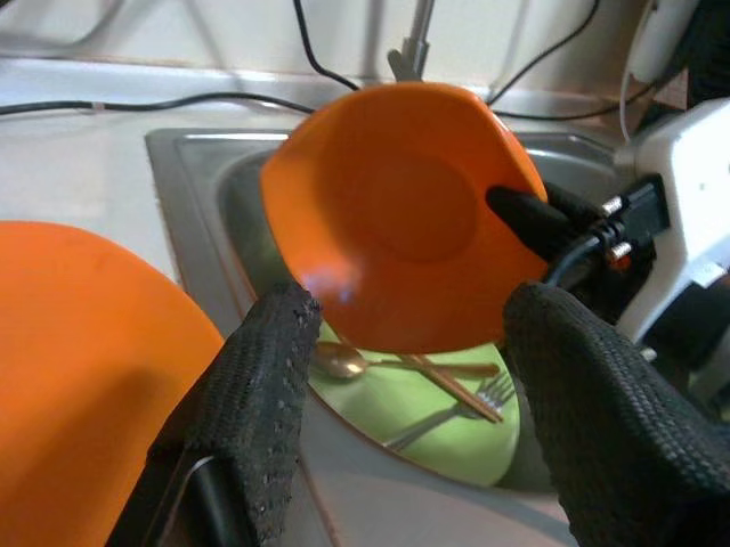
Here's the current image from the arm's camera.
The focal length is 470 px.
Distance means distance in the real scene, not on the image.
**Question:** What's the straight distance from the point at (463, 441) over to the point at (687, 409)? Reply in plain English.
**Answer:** Estimated: 236 mm.

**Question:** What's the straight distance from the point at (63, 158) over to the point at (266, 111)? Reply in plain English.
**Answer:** Estimated: 202 mm.

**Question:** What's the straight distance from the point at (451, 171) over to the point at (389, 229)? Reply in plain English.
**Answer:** Estimated: 51 mm.

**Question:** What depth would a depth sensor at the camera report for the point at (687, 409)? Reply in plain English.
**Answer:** 61 mm.

